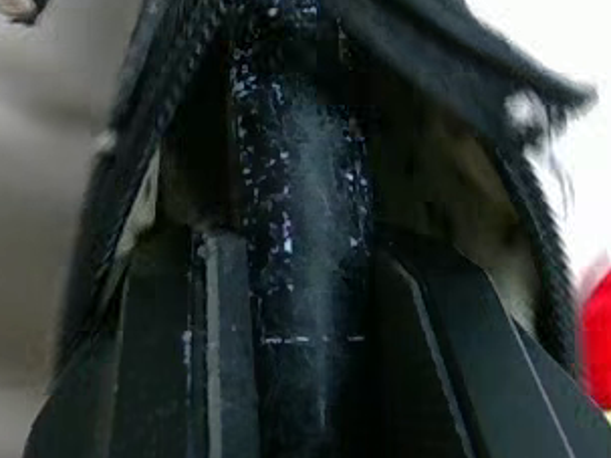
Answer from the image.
camera depth of the red marker @ (x=305, y=293) (centimeters): 8.5
camera range to the spot at pixel (x=176, y=89) (centimeters): 8.5
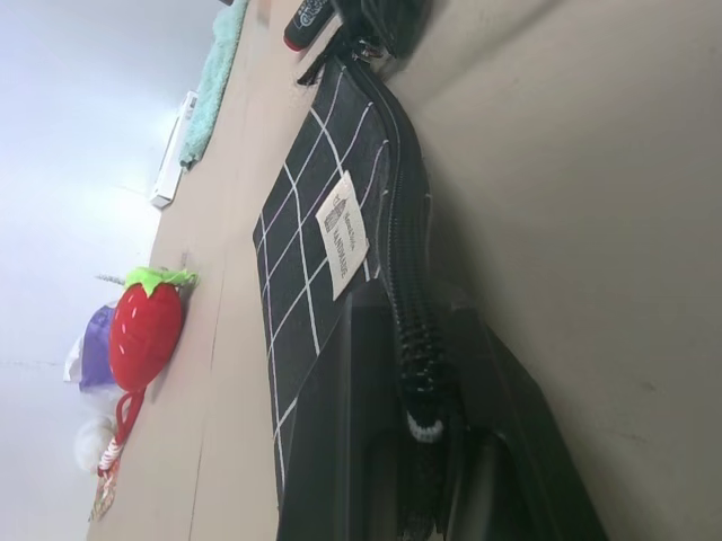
camera depth of the red marker @ (x=302, y=23) (centimeters): 30.6
camera range to the spot at pixel (x=420, y=424) (centimeters): 6.0
